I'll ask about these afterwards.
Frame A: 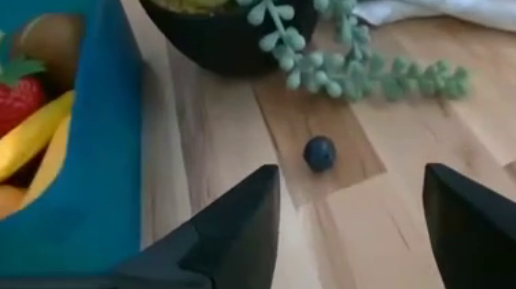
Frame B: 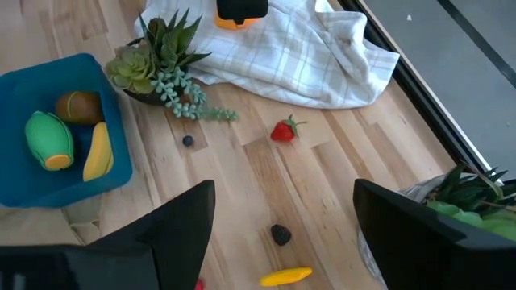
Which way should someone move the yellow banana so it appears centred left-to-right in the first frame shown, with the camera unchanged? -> right
